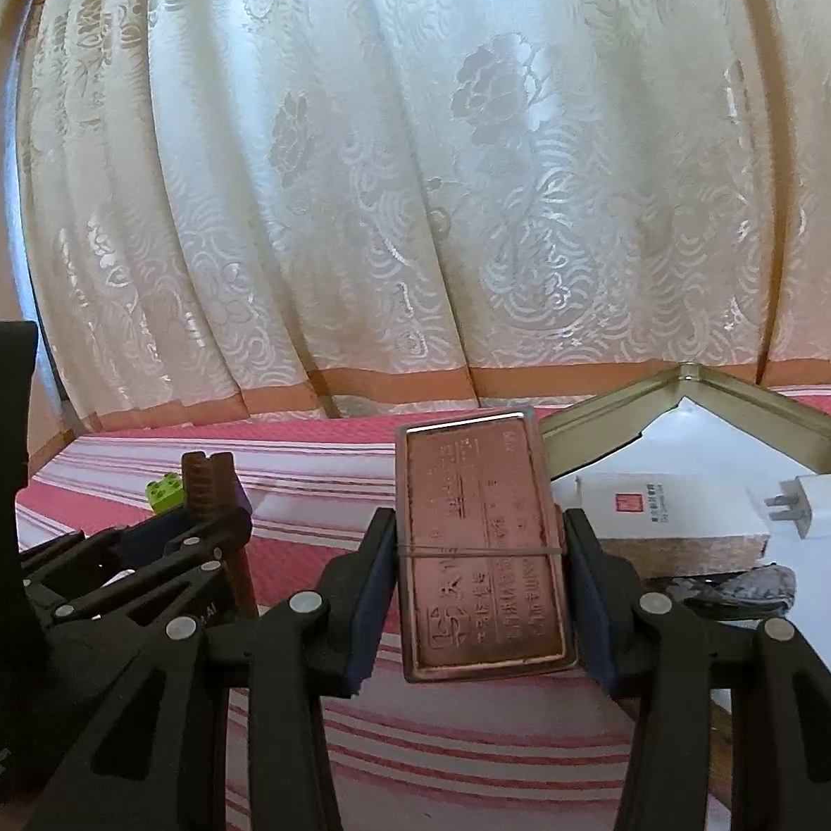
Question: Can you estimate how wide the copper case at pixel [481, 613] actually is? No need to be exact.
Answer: Approximately 4 cm.

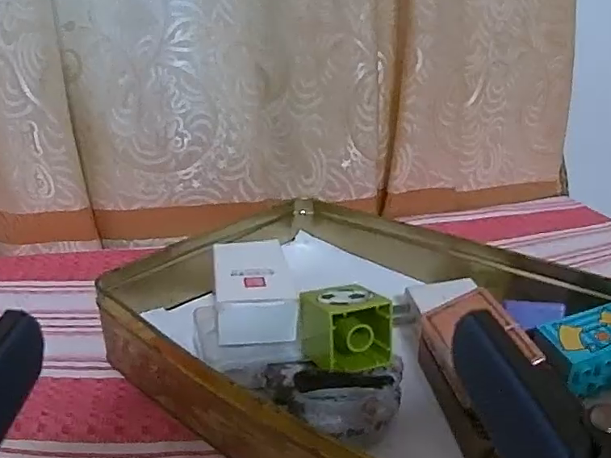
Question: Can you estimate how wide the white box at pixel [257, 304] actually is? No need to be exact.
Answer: Approximately 4 cm.

